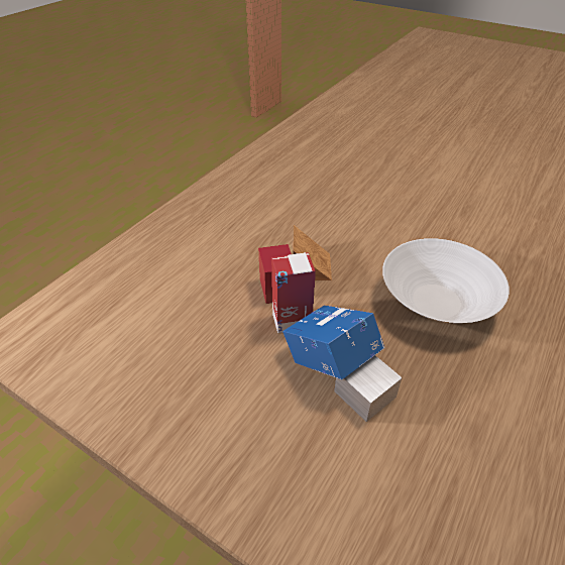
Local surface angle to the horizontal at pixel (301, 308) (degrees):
90°
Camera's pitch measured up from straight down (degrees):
46°
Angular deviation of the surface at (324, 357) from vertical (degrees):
0°
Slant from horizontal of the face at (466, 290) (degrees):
41°
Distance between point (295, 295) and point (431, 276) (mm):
194 mm
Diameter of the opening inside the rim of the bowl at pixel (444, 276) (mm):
136 mm
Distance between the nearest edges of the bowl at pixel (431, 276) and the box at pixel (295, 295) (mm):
86 mm
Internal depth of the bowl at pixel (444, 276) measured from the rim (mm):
39 mm
